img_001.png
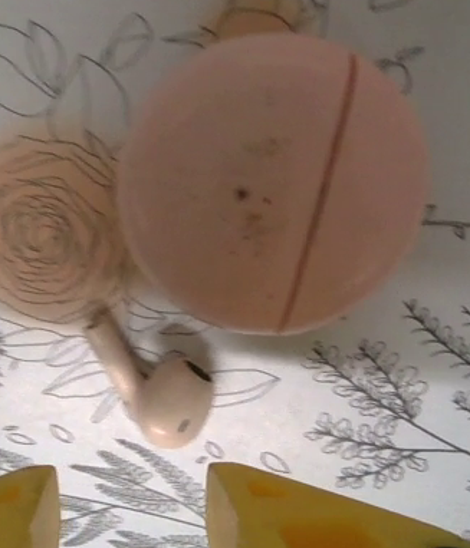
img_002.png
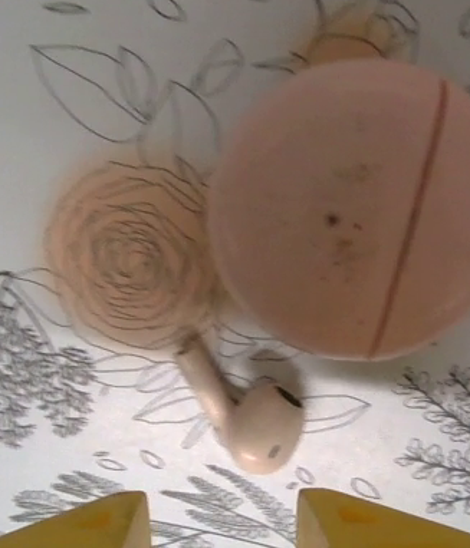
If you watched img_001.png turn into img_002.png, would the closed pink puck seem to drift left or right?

right

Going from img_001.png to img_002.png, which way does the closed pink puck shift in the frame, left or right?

right

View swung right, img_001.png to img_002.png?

no

